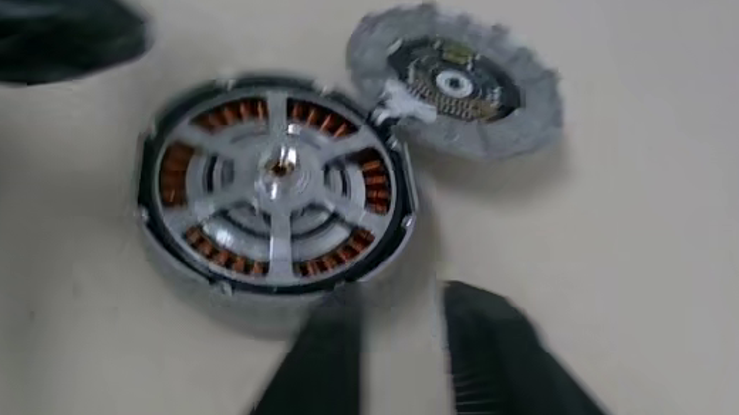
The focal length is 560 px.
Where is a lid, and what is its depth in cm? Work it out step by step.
Location: (469, 93)
Opposite edges: (347, 48), (560, 117)
Apparent size = sqrt((560 - 347)^2 + (117 - 48)^2) = 224 px
True size ≈ 9.2 cm
Distance from the camera = focal length * true size / apparent size = 560 * 9.2 / 224 = 23.0 cm
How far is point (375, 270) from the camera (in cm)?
17.6
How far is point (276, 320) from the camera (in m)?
0.181
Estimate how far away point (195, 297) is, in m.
0.190
